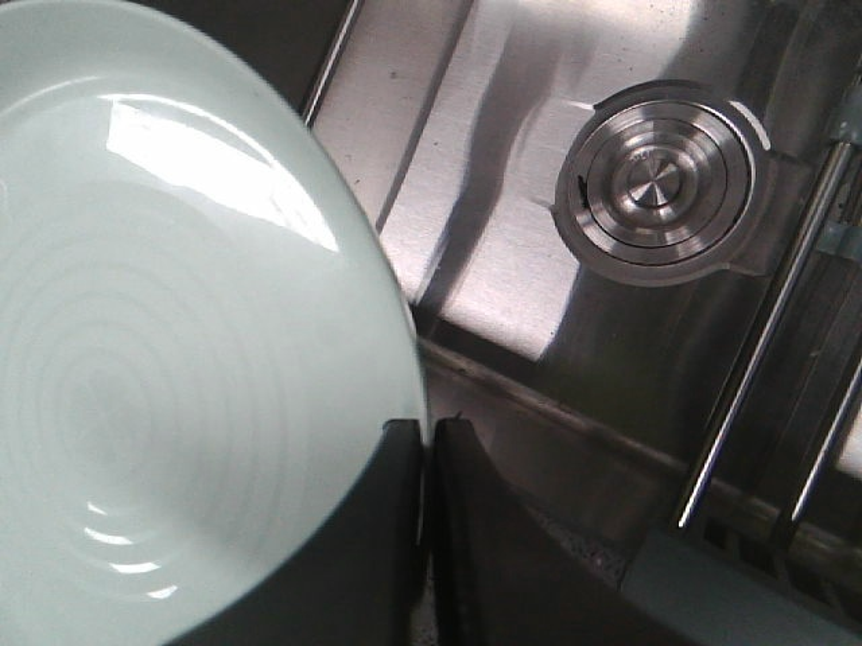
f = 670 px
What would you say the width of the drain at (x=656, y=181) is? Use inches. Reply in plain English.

About 4.4 inches, judging by the image.

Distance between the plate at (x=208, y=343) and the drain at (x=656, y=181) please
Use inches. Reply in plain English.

I'd say 13.3 inches.

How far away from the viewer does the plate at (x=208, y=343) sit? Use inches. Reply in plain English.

Its depth is about 5.9 inches.

